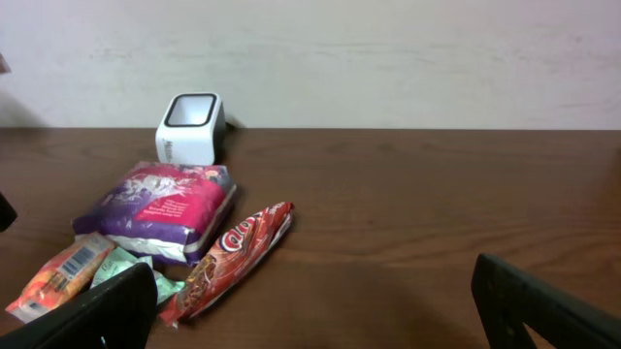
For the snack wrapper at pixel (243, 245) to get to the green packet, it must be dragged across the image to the left.
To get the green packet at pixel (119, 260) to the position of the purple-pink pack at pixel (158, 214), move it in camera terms 3 centimeters to the right, 4 centimeters up and 2 centimeters forward.
